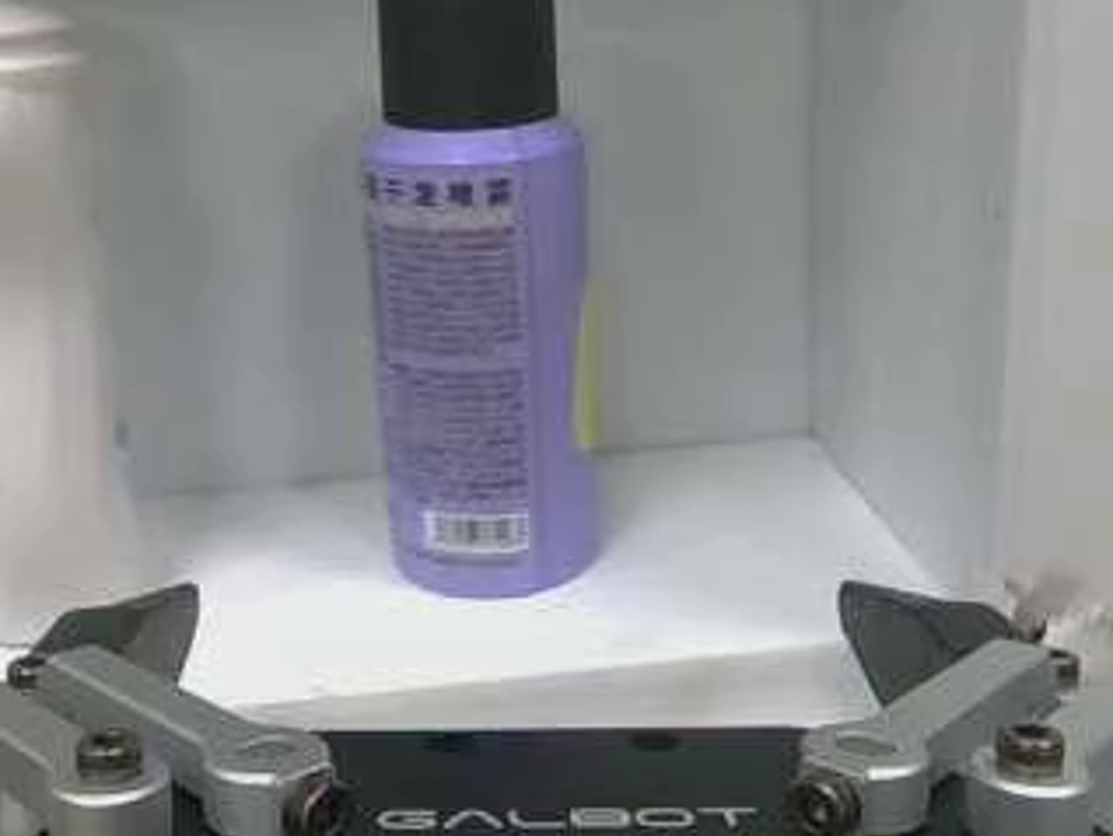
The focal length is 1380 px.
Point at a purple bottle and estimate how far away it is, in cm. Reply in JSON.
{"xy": [470, 155], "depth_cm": 25.7}
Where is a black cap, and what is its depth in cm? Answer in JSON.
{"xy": [463, 33], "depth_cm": 25.6}
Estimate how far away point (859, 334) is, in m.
0.30
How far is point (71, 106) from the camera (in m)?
0.25
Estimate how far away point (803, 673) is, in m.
0.26
